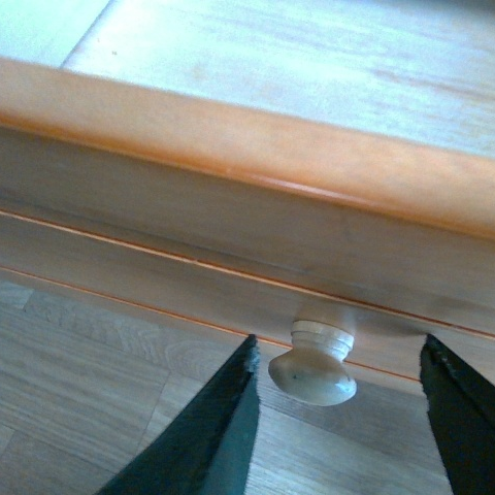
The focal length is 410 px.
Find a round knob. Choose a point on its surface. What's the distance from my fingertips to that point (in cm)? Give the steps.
Where the fingertips would meet: pixel (332, 344), depth ≈ 10.0 cm
Round knob: pixel (311, 373), depth ≈ 10.5 cm
Ahead = object depth − fingertip depth = 10.5 − 10.0 = 0.5 cm
Right of the fingertips ≈ -0.5 cm
Down from the fingertips ≈ 0.9 cm
Total distance = √(ahead² + right² + down²) = √(0.5² + (-0.5)² + 0.9²) = 1.1 cm
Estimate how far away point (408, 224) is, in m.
0.059
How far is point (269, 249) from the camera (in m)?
0.077
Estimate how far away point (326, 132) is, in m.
0.061
